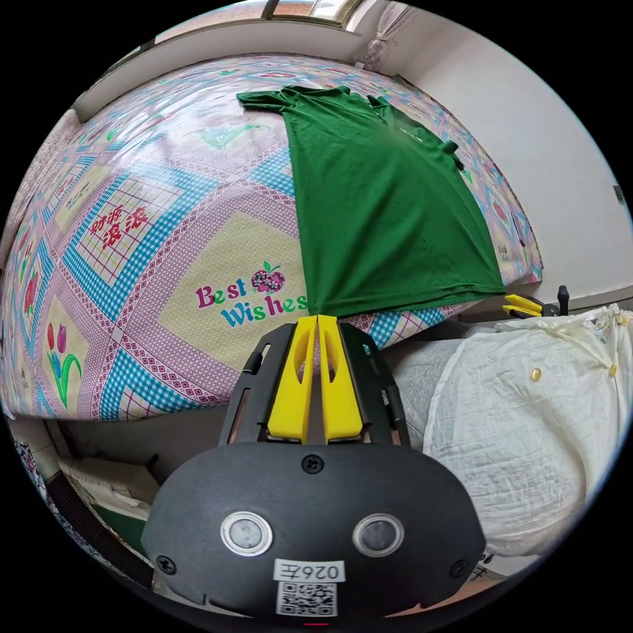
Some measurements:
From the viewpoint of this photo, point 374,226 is 26.9 centimeters away.
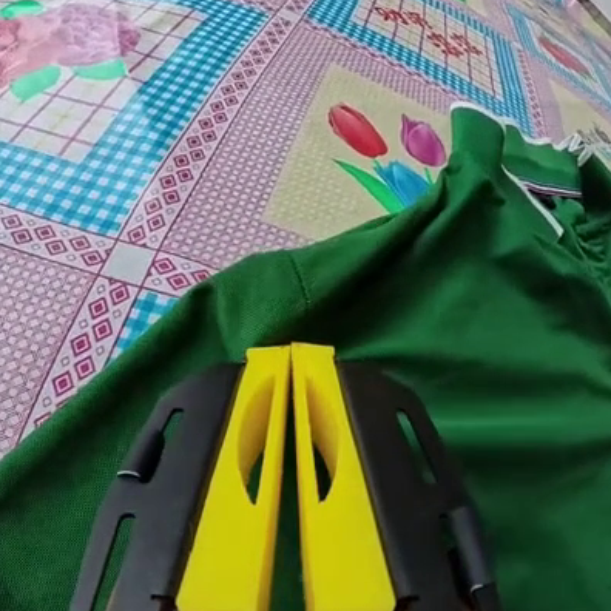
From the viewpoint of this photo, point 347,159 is 27.4 centimeters away.
